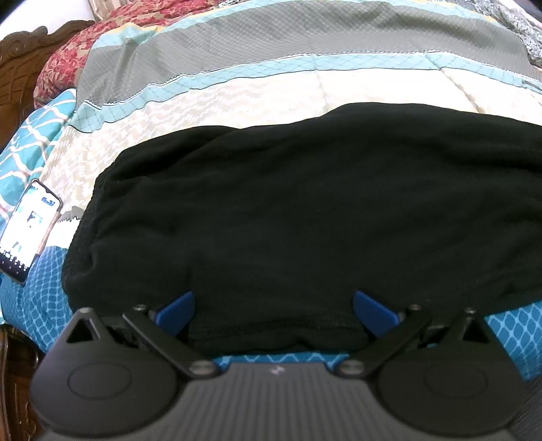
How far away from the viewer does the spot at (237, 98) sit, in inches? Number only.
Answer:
12.8
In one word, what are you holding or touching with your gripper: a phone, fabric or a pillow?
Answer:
Fabric
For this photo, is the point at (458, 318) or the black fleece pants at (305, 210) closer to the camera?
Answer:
point at (458, 318)
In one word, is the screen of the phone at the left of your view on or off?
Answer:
On
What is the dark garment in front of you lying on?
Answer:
It is lying on a bed with patterned covers.
